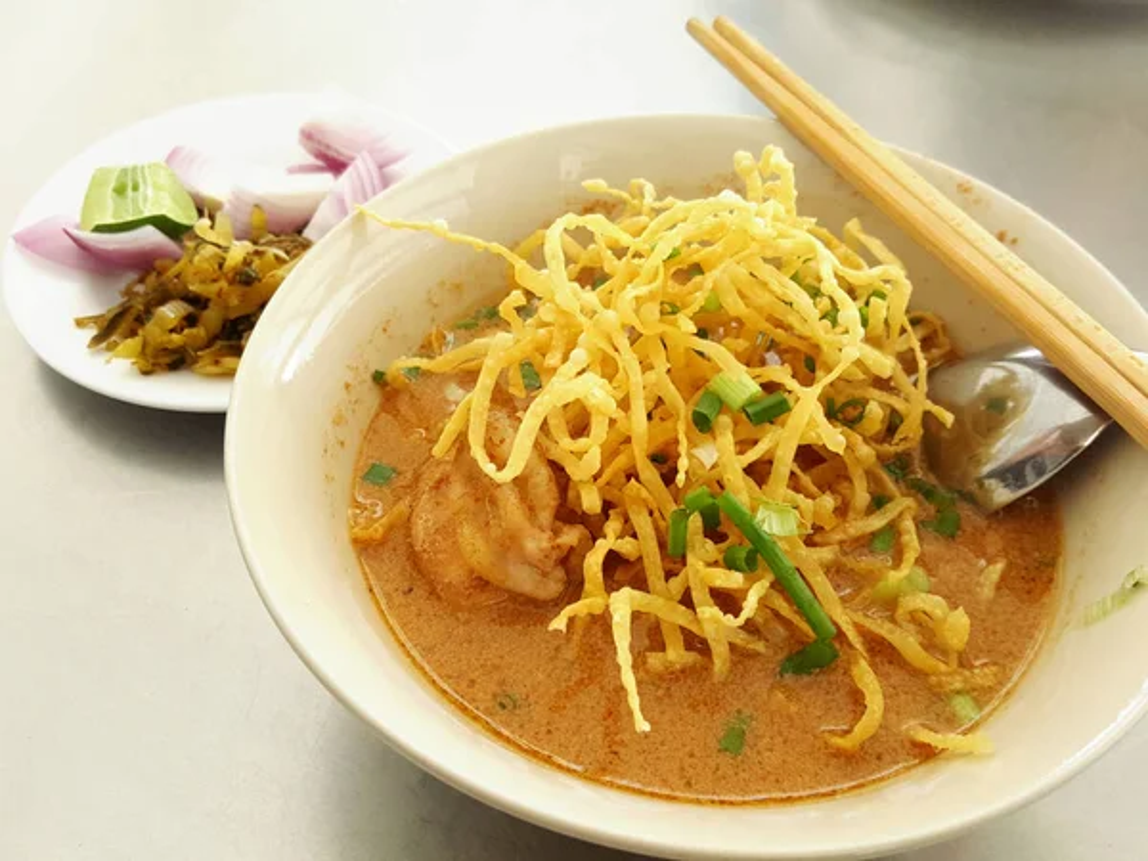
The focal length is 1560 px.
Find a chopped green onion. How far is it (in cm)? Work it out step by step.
Pixel: (779, 567)
Opposite edges: (724, 492), (833, 636)
Apparent size = √((833 - 724)² + (636 - 492)²) = 181 px
Physical size ≈ 3.1 cm
Distance from the camera = focal length × physical size / apparent size = 1560 × 3.1 / 181 = 26.7 cm
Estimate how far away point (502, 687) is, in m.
0.272
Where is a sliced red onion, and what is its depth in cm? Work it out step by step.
Pixel: (127, 247)
Opposite edges: (71, 240), (182, 251)
Apparent size = √((182 - 71)² + (251 - 240)²) = 112 px
Physical size ≈ 2.8 cm
Distance from the camera = focal length × physical size / apparent size = 1560 × 2.8 / 112 = 39.0 cm
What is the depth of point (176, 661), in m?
0.321
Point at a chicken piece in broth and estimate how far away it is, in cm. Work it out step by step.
Pixel: (492, 529)
Opposite edges: (421, 469), (565, 590)
Apparent size = √((565 - 421)² + (590 - 469)²) = 188 px
Physical size ≈ 3.4 cm
Distance from the camera = focal length × physical size / apparent size = 1560 × 3.4 / 188 = 28.2 cm
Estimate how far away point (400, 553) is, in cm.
29.3
